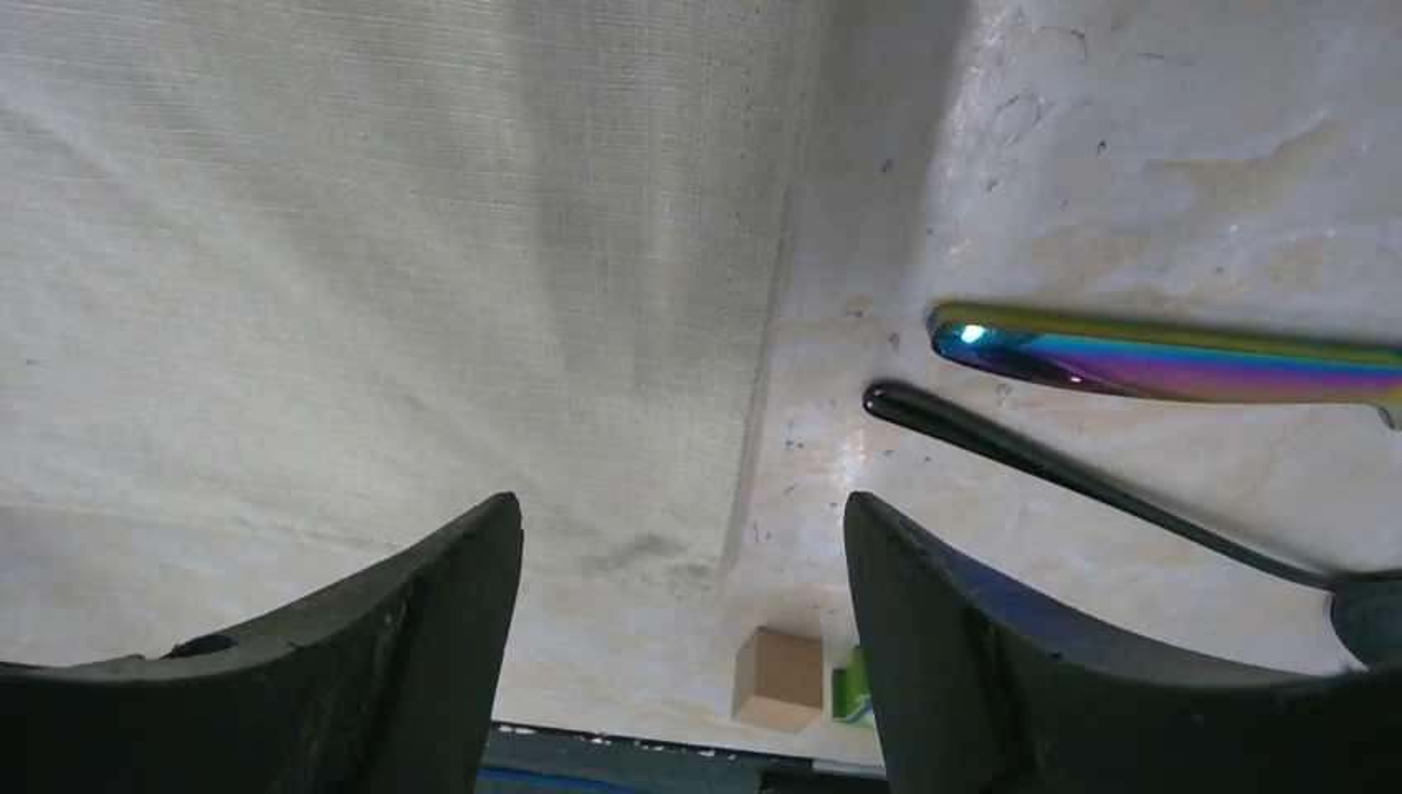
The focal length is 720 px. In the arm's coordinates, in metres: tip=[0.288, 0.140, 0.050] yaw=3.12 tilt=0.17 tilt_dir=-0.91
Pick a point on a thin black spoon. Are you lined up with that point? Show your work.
Thin black spoon: at (1075, 480)
Where the gripper would land: (699, 395)
Offset right in the image ≈ 0.094 m
Offset up in the image ≈ -0.017 m
Image right, in the arm's axes = (cos(yaw), sin(yaw)) = (cos(3.12), sin(3.12)) = (-1.000, 0.022)
Image up, in the arm's axes = (-sin(yaw), cos(yaw)) = (-0.022, -1.000)
Move = offset right · image right + offset up · image up = 0.094 · (-1.000, 0.022) + (-0.017) · (-0.022, -1.000) = (-0.094, 0.019) m
New position = tip + move = (0.288, 0.140) + (-0.094, 0.019) = (0.194, 0.159) m
Length of the move = √((-0.094)² + 0.019²) = 0.096 m
Lined up (within 0.02 m)? 0.096 ≥ 0.02, so no
